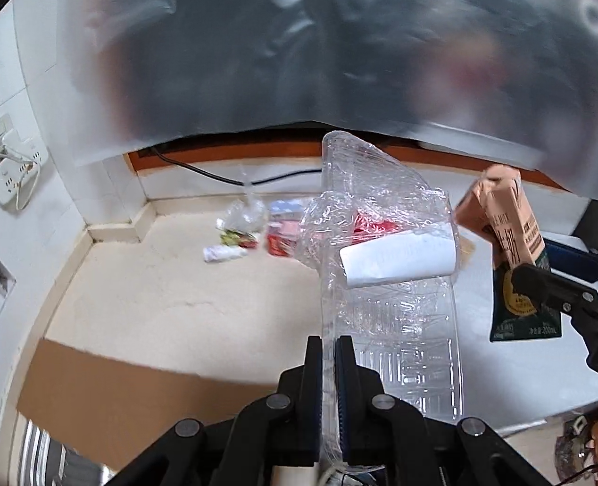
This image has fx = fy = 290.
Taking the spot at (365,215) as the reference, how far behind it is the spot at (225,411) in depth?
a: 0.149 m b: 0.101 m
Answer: a
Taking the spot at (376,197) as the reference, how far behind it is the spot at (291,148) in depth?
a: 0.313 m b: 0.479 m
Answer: a
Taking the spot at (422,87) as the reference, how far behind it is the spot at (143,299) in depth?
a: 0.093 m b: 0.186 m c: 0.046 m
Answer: a
